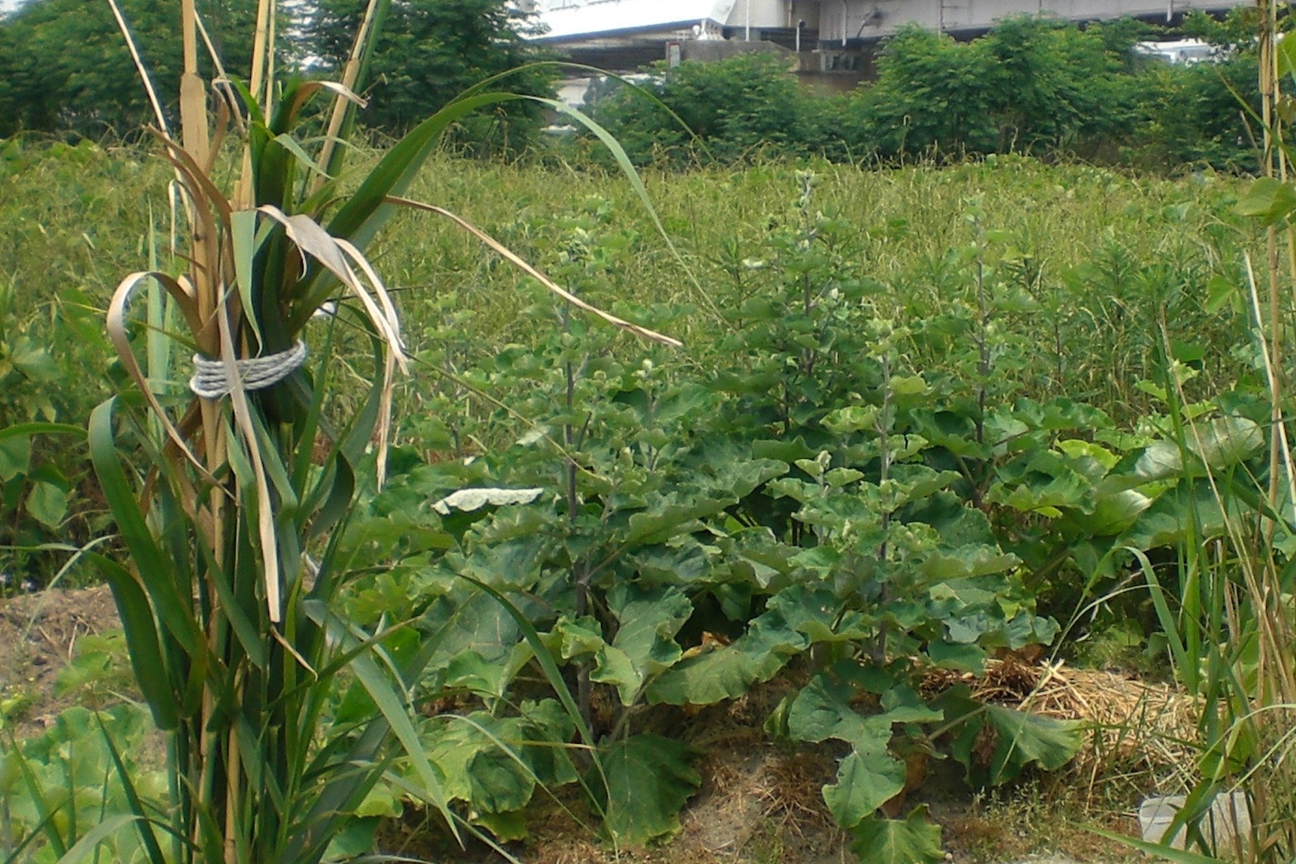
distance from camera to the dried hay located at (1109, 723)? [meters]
roughly 4.166m
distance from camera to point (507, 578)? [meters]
roughly 4.022m
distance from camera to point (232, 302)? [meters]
roughly 1.946m
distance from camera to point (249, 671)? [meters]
roughly 1.975m
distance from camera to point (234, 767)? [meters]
roughly 1.991m
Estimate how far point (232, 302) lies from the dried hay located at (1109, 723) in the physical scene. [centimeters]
roughly 260.2cm
